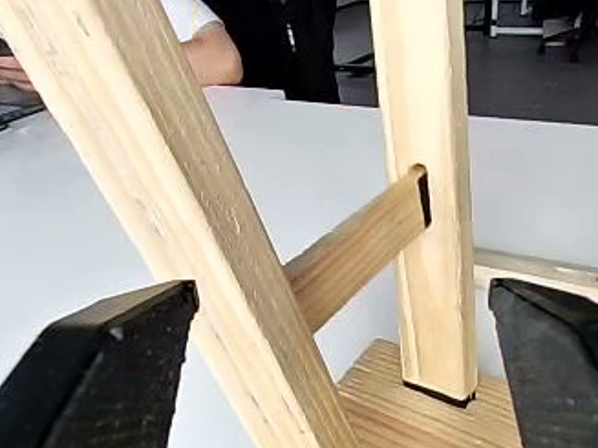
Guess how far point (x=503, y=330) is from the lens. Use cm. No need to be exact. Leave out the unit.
9
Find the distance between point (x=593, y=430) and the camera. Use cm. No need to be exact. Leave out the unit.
6
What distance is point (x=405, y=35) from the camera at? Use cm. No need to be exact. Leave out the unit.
23
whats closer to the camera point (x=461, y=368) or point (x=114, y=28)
point (x=114, y=28)
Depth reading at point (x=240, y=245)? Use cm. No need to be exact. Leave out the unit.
14
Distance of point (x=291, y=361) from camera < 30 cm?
Yes.
